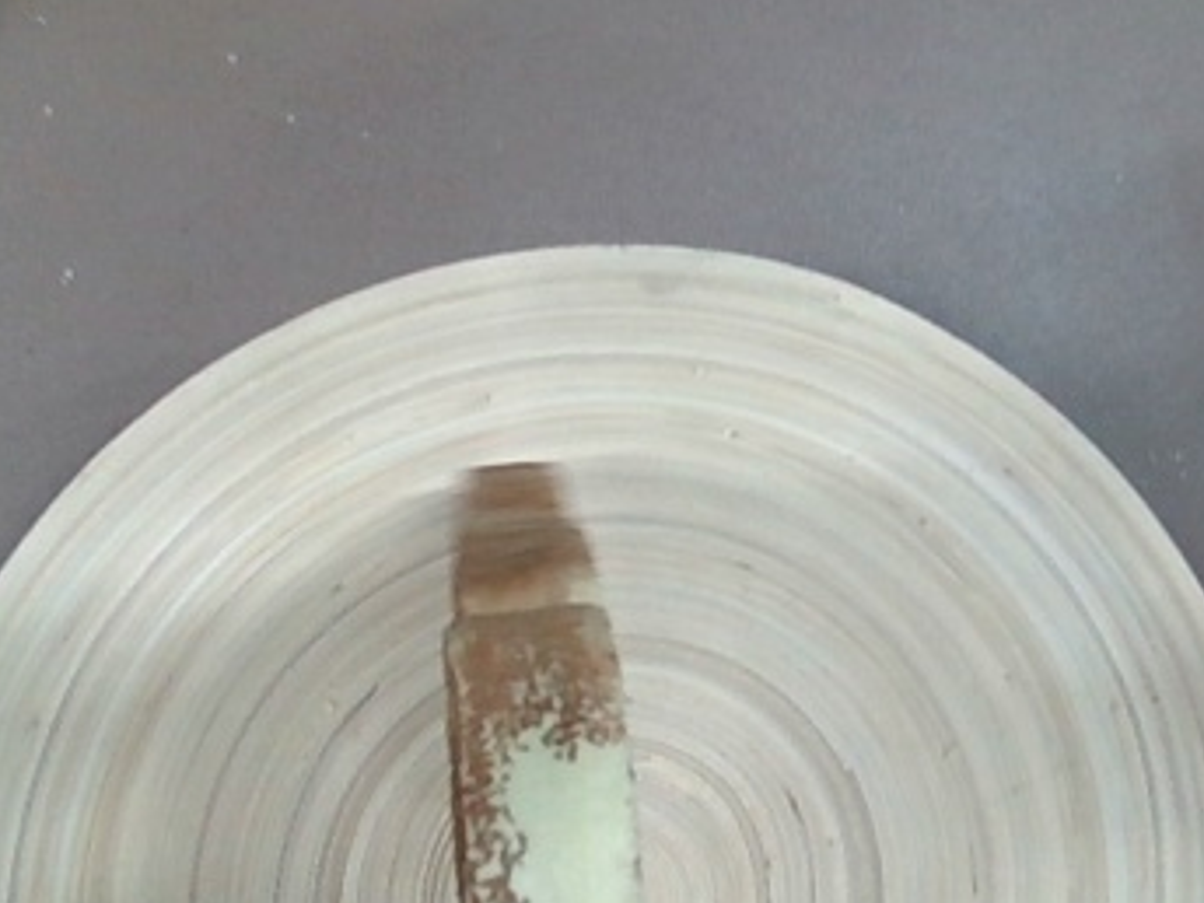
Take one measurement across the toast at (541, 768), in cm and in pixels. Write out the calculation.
Physical size ≈ 1.9 cm
Edges: (452, 774), (631, 762)
Size in pixels = sqrt((631 - 452)^2 + (774 - 762)^2) = 179 px
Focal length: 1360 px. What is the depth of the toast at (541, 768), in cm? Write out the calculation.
Distance = focal length * physical size / size in pixels = 1360 * 1.9 / 179 = 14.4 cm
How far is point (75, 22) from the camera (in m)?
0.306
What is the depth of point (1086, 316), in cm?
34.1
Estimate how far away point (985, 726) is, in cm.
31.8
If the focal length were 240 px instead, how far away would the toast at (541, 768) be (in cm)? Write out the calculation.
Distance = focal length * physical size / size in pixels = 240 * 1.9 / 179 = 2.5 cm
